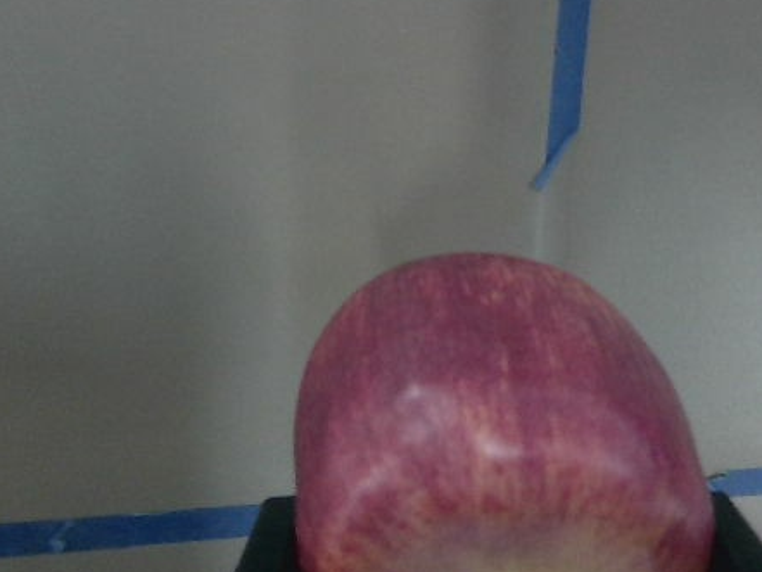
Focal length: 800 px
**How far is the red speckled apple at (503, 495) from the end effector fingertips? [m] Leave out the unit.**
0.042

